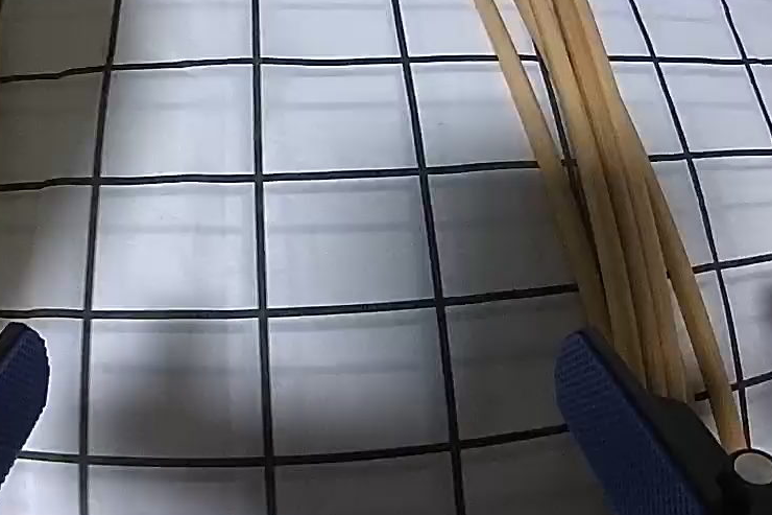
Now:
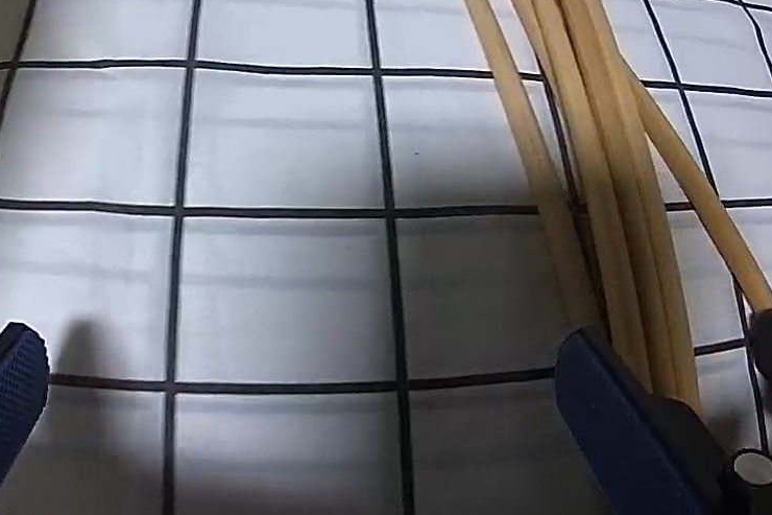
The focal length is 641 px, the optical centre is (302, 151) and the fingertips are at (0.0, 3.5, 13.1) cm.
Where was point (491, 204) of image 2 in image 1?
[502, 161]
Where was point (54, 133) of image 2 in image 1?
[150, 122]
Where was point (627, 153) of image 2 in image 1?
[610, 129]
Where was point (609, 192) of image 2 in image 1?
[597, 164]
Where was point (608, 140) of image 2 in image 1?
[594, 118]
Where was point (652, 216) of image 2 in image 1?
[633, 184]
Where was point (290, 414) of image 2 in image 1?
[357, 328]
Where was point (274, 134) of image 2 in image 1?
[328, 114]
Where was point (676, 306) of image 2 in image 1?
[658, 269]
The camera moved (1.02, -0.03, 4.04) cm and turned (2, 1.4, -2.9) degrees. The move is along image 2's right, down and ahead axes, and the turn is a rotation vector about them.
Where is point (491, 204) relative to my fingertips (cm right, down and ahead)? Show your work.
Same point in image 1: (502, 161)
Lens distortion: too large to triangulate
Depth by eye ≈ 14.6 cm
Right of the camera = (x − centre x) × depth ÷ focal length = (491 − 302) × 14.6 ÷ 641 = 4.3 cm
Down from the camera = (y − centre y) × depth ÷ focal length = (204 − 151) × 14.6 ÷ 641 = 1.2 cm
Offset = (right, down, depth) − fingertips = (4.3, 1.2, 14.6) − (0.0, 3.5, 13.1) = (4.3, -2.3, 1.5) cm
Between the fingers? no
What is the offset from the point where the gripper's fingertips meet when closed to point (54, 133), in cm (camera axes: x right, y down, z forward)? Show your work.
Same point in image 1: (150, 122)
Lens distortion: too large to triangulate
Depth by eye ≈ 14.7 cm
Right of the camera ≈ -6.0 cm
Down from the camera ≈ -0.4 cm
Offset = (right, down, depth) − fingertips = (-6.0, -0.4, 14.7) − (0.0, 3.5, 13.1) = (-6.0, -3.9, 1.6) cm
Between the fingers? no
